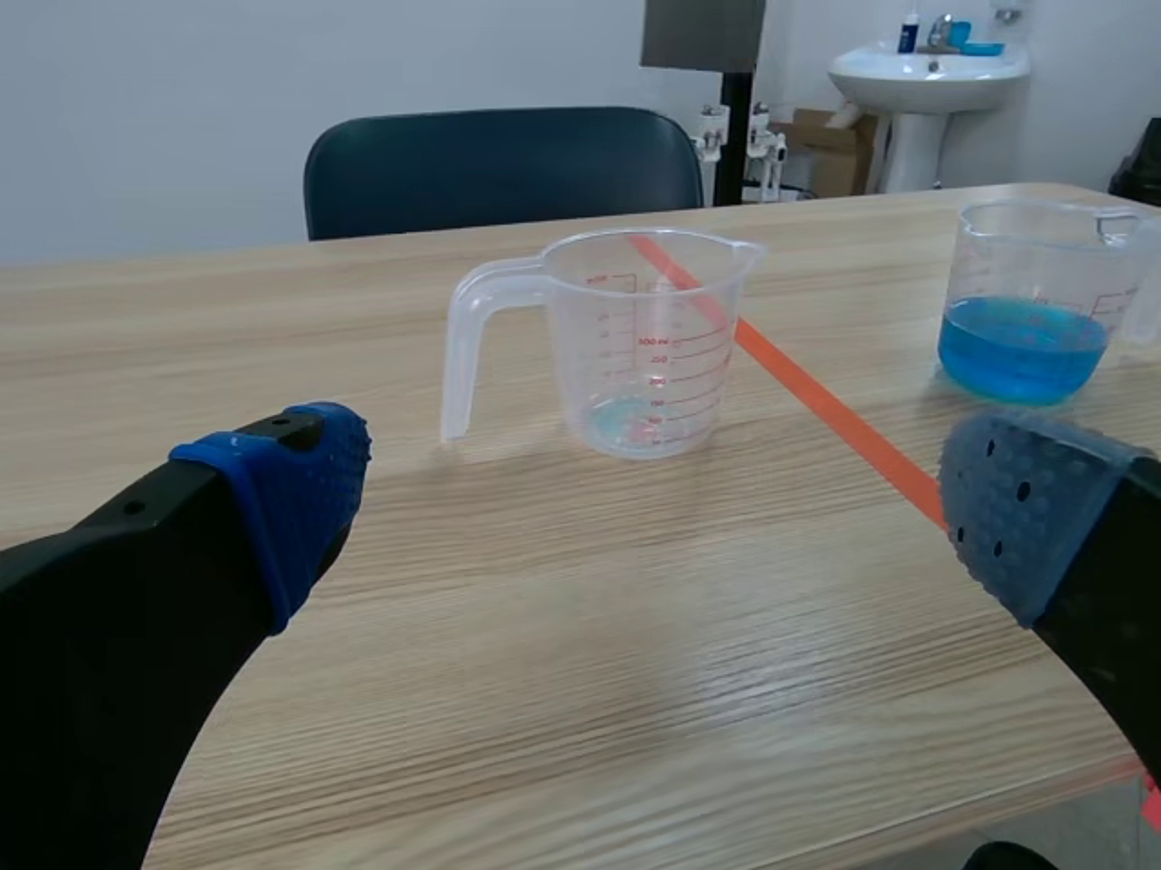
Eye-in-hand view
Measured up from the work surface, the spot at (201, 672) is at 0.119 meters.
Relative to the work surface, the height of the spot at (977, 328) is 0.038 meters.
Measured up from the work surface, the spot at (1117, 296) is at 0.061 meters.
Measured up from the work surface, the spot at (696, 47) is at 0.168 meters.
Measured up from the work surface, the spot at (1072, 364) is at 0.027 meters.
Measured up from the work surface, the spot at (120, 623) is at 0.133 meters.
